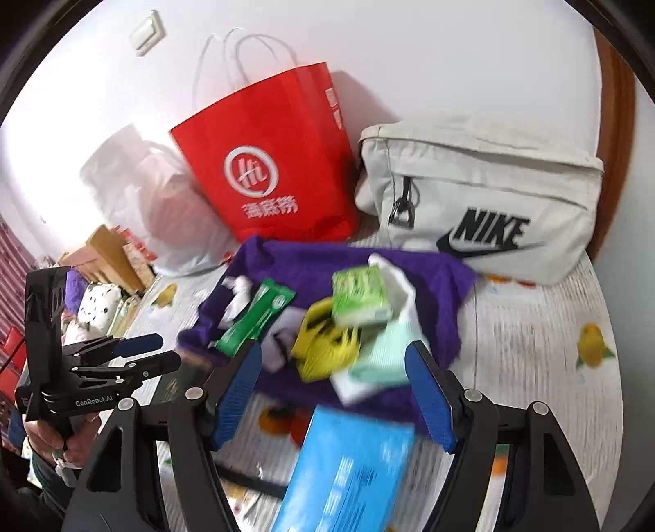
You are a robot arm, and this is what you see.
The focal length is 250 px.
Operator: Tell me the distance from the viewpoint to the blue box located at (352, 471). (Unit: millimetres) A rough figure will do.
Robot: The blue box located at (352, 471) sits about 151 mm away.
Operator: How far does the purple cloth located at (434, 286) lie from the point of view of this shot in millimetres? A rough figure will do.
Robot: Its depth is about 281 mm.
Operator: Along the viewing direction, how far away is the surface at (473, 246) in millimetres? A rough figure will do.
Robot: Maybe 261 mm.
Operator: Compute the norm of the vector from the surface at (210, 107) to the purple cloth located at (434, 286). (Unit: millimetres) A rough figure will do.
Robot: That's roughly 368 mm.
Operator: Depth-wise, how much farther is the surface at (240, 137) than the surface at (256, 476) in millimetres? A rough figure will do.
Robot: Estimated 71 mm.
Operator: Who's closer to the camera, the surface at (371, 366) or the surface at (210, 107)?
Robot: The surface at (371, 366) is nearer the lens.
